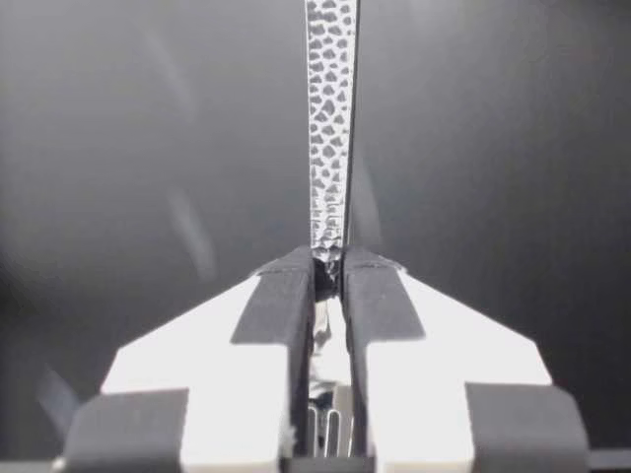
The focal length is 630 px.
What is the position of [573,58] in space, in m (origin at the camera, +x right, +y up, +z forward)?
(0.093, 0.068, 0.244)

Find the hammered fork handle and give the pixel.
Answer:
(329, 119)

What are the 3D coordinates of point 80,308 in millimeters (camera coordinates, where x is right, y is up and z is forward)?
(-129, -38, 318)

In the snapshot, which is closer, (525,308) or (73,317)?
(525,308)

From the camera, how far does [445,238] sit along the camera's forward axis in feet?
0.848

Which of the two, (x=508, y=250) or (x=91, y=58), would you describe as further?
(x=91, y=58)

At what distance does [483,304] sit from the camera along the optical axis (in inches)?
9.91

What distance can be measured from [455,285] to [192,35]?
0.172 meters

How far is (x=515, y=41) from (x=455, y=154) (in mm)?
51

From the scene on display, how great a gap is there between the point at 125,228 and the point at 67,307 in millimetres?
53

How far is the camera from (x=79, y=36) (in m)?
0.323

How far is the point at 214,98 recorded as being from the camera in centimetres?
29.8

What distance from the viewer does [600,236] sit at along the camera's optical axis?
0.780 ft

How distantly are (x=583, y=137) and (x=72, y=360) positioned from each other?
0.262 m

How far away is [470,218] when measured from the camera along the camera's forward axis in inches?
10.03

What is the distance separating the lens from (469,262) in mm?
255

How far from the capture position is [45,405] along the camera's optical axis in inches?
12.71
